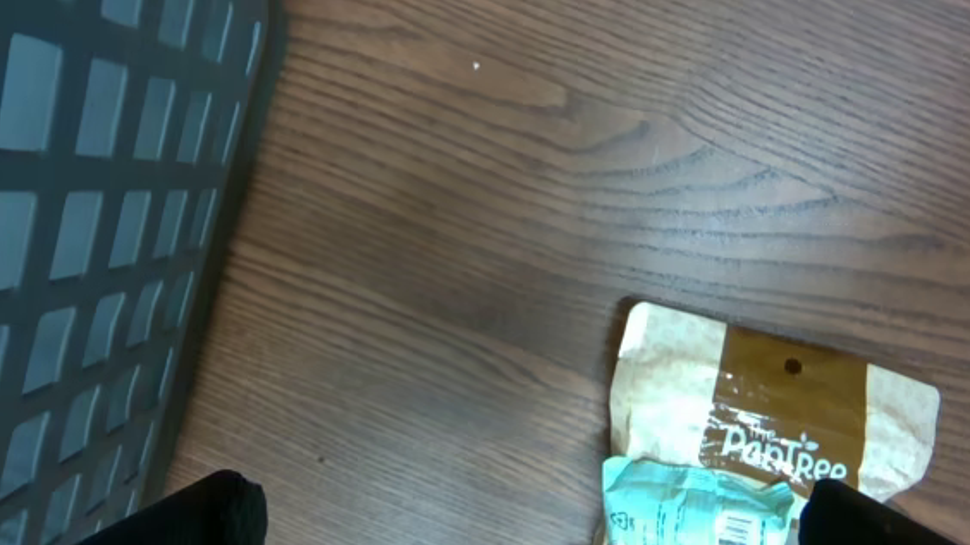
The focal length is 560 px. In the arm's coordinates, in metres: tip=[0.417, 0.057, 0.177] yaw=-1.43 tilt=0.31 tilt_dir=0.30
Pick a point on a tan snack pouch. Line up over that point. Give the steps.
Tan snack pouch: pixel (781, 401)
Spot straight below the gripper: (542, 320)
Offset right in the picture ≈ 0.105 m
Offset up in the picture ≈ -0.029 m
Picture right, in the arm's axes = (cos(yaw), sin(yaw)) = (cos(-1.43), sin(-1.43)) = (0.140, -0.990)
Picture up, in the arm's axes = (-sin(yaw), cos(yaw)) = (0.990, 0.140)
Move = offset right · picture right + offset up · picture up = 0.105 · (0.140, -0.990) + (-0.029) · (0.990, 0.140) = (-0.014, -0.108) m
New position = tip + move = (0.417, 0.057) + (-0.014, -0.108) = (0.403, -0.051) m
Length of the move = √((-0.014)² + (-0.108)²) = 0.109 m
Lined up already (within 0.02 m)? 0.109 ≥ 0.02, so no
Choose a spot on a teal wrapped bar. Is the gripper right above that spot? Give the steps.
Teal wrapped bar: pixel (704, 538)
Spot straight below the gripper: (542, 320)
Offset right in the picture ≈ 0.070 m
Offset up in the picture ≈ -0.084 m
Picture right, in the arm's axes = (cos(yaw), sin(yaw)) = (cos(-1.43), sin(-1.43)) = (0.140, -0.990)
Picture up, in the arm's axes = (-sin(yaw), cos(yaw)) = (0.990, 0.140)
Move = offset right · picture right + offset up · picture up = 0.070 · (0.140, -0.990) + (-0.084) · (0.990, 0.140) = (-0.073, -0.081) m
New position = tip + move = (0.417, 0.057) + (-0.073, -0.081) = (0.344, -0.024) m
Length of the move = √((-0.073)² + (-0.081)²) = 0.109 m
Lined up (within 0.02 m)? 0.109 ≥ 0.02, so no
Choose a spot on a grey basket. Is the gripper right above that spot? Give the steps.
Grey basket: pixel (92, 238)
Spot straight below the gripper: (542, 320)
Offset right in the picture ≈ -0.129 m
Offset up in the picture ≈ 0.042 m
Picture right, in the arm's axes = (cos(yaw), sin(yaw)) = (cos(-1.43), sin(-1.43)) = (0.140, -0.990)
Picture up, in the arm's axes = (-sin(yaw), cos(yaw)) = (0.990, 0.140)
Move = offset right · picture right + offset up · picture up = -0.129 · (0.140, -0.990) + 0.042 · (0.990, 0.140) = (0.024, 0.134) m
New position = tip + move = (0.417, 0.057) + (0.024, 0.134) = (0.441, 0.191) m
Length of the move = √(0.024² + 0.134²) = 0.136 m
Lined up (within 0.02 m)? 0.136 ≥ 0.02, so no
